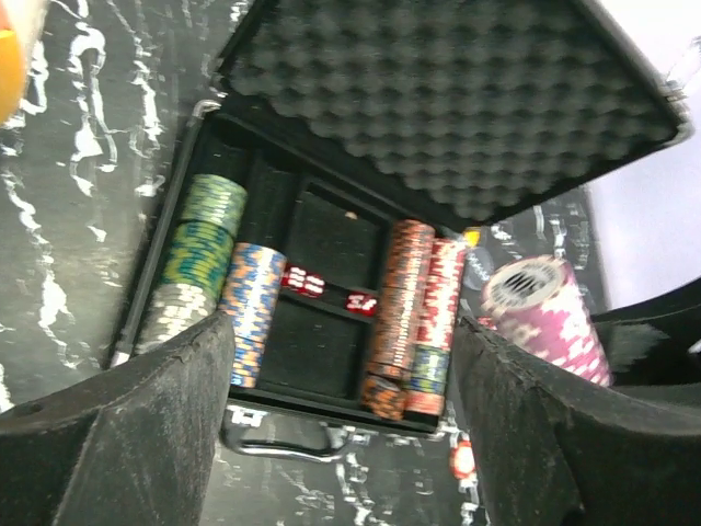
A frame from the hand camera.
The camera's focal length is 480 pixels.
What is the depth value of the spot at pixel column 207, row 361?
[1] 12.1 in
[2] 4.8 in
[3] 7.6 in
2
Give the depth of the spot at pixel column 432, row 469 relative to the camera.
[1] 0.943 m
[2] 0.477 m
2
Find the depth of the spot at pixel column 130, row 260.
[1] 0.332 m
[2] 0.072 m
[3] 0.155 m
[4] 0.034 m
1
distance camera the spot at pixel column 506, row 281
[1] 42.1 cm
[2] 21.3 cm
2
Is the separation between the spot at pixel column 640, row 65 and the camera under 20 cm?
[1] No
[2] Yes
1
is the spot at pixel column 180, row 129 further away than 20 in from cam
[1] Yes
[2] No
2
